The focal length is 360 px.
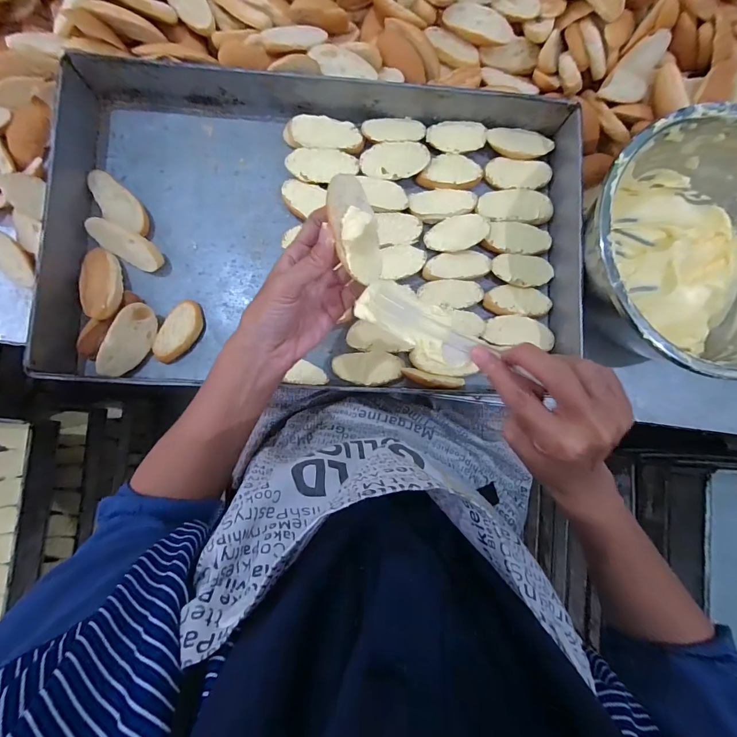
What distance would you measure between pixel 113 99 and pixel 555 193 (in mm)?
565

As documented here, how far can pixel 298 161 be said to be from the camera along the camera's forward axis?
448 mm

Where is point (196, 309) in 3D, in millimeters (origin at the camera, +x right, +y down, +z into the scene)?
(-211, -72, 443)

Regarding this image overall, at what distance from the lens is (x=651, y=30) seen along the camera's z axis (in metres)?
0.44

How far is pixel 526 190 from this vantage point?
473mm

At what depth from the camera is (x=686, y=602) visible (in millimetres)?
298

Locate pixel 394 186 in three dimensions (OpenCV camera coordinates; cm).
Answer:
(3.3, -23.2, 46.2)

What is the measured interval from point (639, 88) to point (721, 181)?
6.10 inches

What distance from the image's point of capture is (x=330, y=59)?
42.9 centimetres

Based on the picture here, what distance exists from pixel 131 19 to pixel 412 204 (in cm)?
36.9

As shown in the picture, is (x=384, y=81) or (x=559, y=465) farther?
(x=384, y=81)

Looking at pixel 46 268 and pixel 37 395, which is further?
pixel 37 395

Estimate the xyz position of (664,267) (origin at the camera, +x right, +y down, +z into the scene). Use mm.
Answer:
(391, -134, 478)

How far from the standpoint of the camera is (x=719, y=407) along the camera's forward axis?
48.3 cm

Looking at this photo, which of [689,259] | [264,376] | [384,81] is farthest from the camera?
[689,259]

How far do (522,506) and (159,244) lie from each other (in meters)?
0.56

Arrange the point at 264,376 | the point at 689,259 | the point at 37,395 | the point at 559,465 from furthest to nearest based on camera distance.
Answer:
the point at 37,395 → the point at 689,259 → the point at 264,376 → the point at 559,465

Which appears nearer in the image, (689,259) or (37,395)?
(689,259)

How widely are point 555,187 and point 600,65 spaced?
0.16 m

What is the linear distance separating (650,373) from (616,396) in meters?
0.32

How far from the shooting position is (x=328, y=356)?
1.509 feet

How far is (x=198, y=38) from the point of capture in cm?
44.1

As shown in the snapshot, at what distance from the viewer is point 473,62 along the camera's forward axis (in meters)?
0.47
